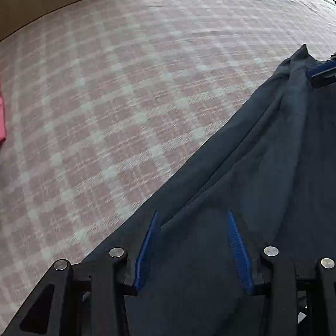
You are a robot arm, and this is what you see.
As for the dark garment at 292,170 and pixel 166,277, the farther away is the dark garment at 292,170.
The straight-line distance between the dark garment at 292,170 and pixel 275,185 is 3.1 centimetres.
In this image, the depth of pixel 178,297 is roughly 14.3 centimetres.
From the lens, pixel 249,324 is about 13.6 centimetres away.
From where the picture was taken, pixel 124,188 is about 16.7 centimetres away.
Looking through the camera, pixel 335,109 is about 21.1 centimetres away.
